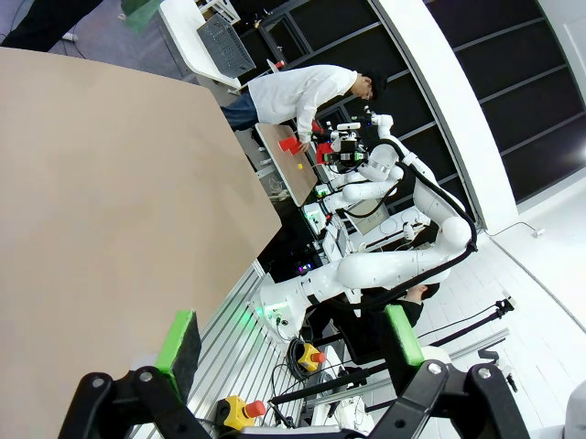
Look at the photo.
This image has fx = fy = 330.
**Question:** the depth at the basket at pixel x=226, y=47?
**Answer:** 135.2 centimeters

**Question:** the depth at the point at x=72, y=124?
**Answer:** 45.4 centimeters

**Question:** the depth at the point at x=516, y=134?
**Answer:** 338.9 centimeters

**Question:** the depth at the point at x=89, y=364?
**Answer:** 32.5 centimeters

